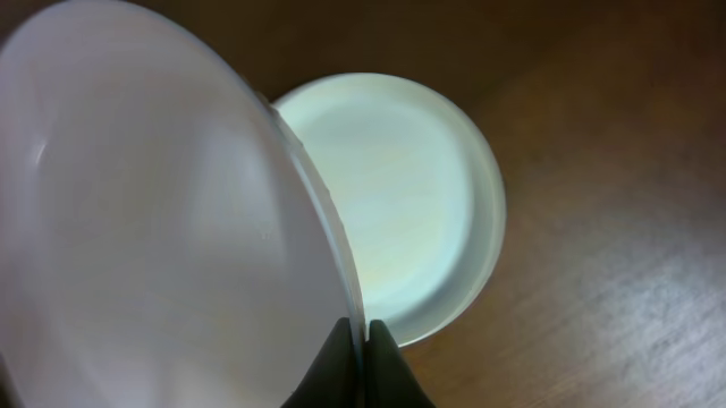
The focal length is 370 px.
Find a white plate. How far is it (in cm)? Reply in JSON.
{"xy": [397, 147], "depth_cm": 27.1}
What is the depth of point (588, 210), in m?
0.250
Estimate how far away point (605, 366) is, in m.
0.244
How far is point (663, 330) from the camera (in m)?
0.240
